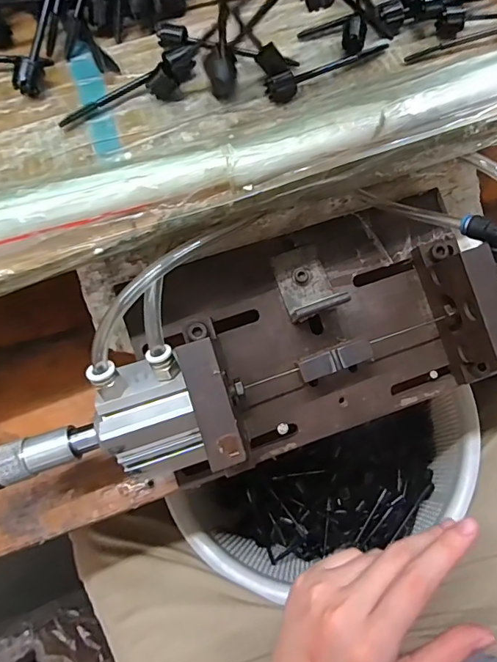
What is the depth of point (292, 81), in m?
0.273
